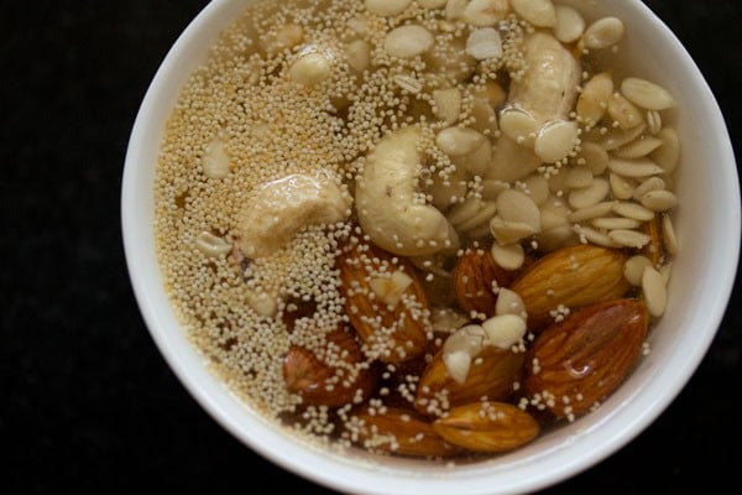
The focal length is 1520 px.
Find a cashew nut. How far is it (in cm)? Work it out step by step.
Pixel: (537, 102)
Opposite edges: (506, 181), (559, 42)
Size in the image = sqrt((559 - 506)^2 + (181 - 42)^2) = 149 px
True size: about 2.5 cm
Depth = focal length * true size / size in the image = 1520 * 2.5 / 149 = 25.5 cm
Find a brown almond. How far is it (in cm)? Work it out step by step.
Pixel: (586, 355)
Opposite edges: (531, 395), (644, 306)
Size in the image = sqrt((644 - 531)^2 + (395 - 306)^2) = 144 px
True size: about 2.4 cm
Depth = focal length * true size / size in the image = 1520 * 2.4 / 144 = 25.3 cm
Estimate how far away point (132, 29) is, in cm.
29.4
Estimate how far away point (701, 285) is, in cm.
25.0
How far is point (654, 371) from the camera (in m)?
0.252
